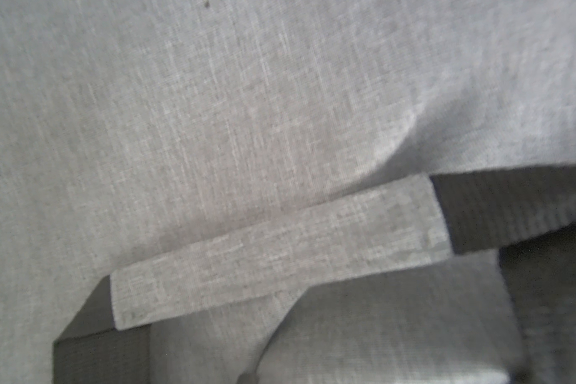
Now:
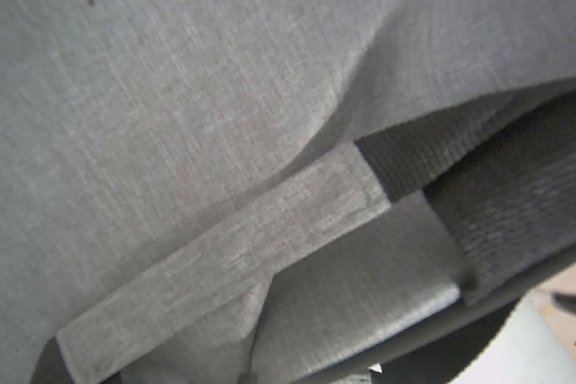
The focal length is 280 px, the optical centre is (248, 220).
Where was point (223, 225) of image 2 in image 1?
moved
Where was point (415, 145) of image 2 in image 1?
moved
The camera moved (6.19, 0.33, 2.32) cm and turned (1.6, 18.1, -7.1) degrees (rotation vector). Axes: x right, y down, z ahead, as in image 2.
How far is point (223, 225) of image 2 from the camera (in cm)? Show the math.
In image 1: it moved, so can't triangulate
Depth: about 8.0 cm
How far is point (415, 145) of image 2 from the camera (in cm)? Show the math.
In image 1: it moved, so can't triangulate
Depth: about 7.2 cm
